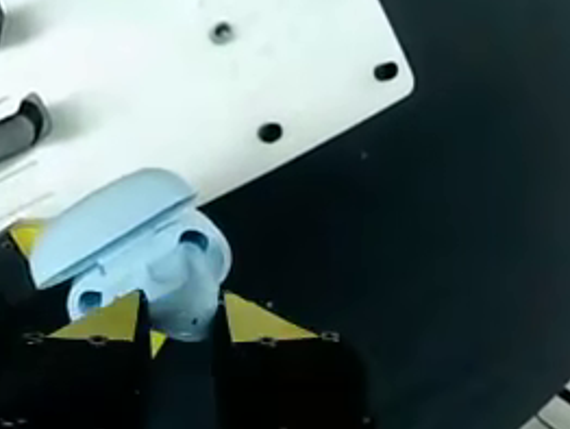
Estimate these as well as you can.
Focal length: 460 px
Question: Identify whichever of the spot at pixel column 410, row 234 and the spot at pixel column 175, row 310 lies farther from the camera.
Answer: the spot at pixel column 410, row 234

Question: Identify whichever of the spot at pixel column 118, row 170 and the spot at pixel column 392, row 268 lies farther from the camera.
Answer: the spot at pixel column 392, row 268

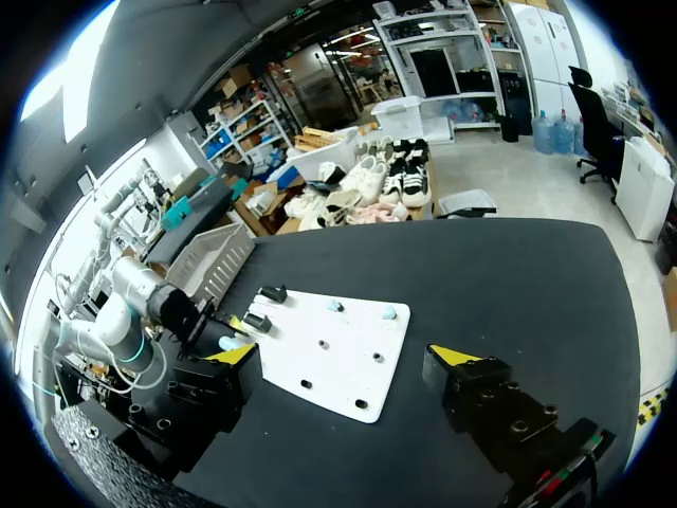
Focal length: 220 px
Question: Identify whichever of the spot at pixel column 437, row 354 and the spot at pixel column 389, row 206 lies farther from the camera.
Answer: the spot at pixel column 389, row 206

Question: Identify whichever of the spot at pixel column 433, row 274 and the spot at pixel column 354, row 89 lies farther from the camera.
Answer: the spot at pixel column 354, row 89

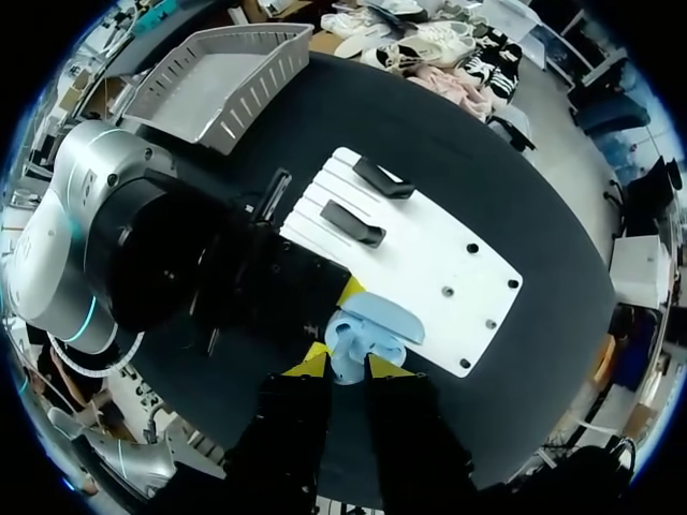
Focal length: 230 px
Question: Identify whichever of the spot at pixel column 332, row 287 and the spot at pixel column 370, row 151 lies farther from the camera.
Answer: the spot at pixel column 370, row 151

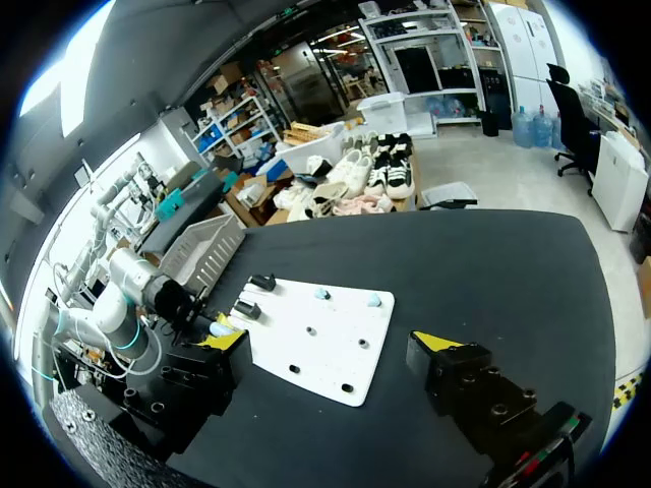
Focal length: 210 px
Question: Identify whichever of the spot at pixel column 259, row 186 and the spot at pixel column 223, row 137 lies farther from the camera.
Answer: the spot at pixel column 223, row 137

